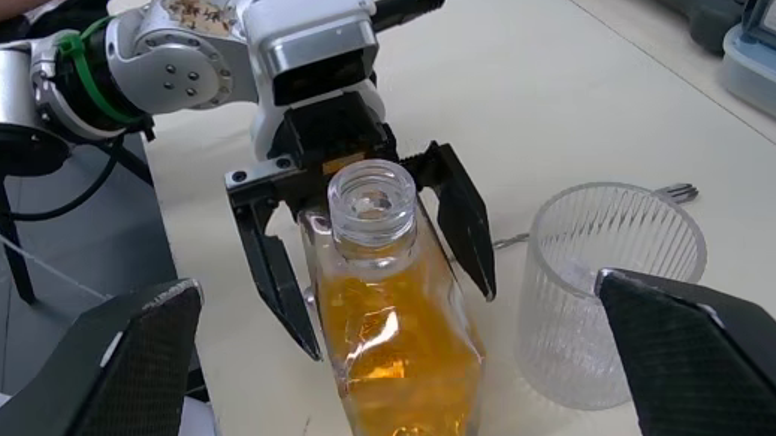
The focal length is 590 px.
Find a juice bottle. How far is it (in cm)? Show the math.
Pixel: (402, 347)
Edge pixels: (326, 341), (462, 303)
Size in pixels = sqrt((462 - 326)^2 + (341 - 303)^2) = 141 px
Real size: about 5.1 cm
Depth = focal length * real size / size in pixels = 590 * 5.1 / 141 = 21.3 cm
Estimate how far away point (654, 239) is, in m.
0.254
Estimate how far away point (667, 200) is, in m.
0.248
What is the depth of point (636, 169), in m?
0.383
